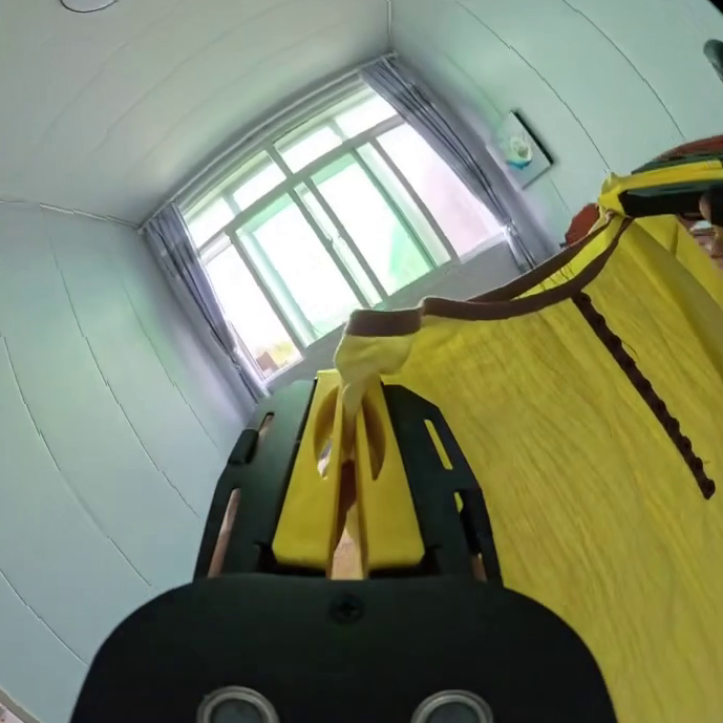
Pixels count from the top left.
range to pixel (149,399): 1.9 m
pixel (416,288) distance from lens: 2.6 m
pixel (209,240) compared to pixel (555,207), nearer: pixel (555,207)
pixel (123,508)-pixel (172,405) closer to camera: pixel (123,508)
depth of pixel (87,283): 1.7 m
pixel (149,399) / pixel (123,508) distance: 0.9 m
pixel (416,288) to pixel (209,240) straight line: 2.1 m
